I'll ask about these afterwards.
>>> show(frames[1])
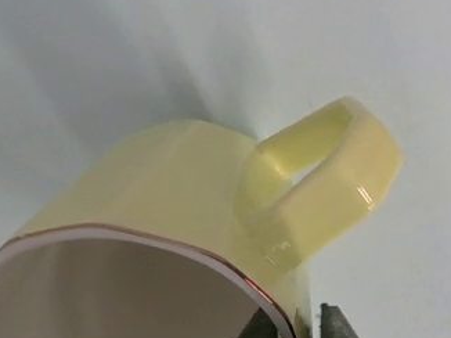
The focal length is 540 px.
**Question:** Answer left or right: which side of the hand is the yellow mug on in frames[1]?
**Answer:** left

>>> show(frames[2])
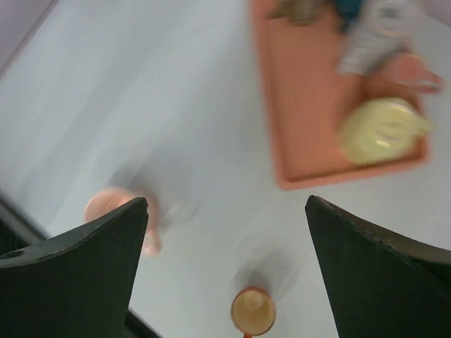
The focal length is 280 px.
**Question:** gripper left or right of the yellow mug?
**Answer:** left

